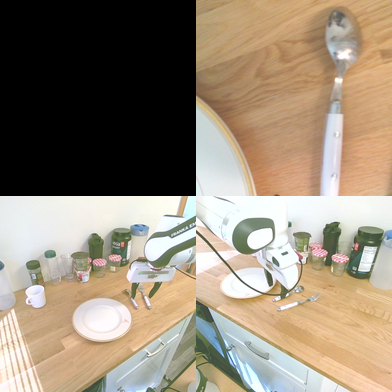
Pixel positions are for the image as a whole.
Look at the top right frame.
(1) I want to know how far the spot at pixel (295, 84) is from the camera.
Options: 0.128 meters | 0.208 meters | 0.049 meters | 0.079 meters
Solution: 0.208 meters
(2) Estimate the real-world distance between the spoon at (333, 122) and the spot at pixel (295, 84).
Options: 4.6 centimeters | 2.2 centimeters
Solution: 4.6 centimeters
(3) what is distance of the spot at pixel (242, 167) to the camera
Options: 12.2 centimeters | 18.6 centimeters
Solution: 18.6 centimeters
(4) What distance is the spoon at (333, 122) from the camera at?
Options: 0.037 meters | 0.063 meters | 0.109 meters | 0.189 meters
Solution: 0.189 meters
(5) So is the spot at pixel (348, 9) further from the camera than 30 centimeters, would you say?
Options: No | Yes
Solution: No
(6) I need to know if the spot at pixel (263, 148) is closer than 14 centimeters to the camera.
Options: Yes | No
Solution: No
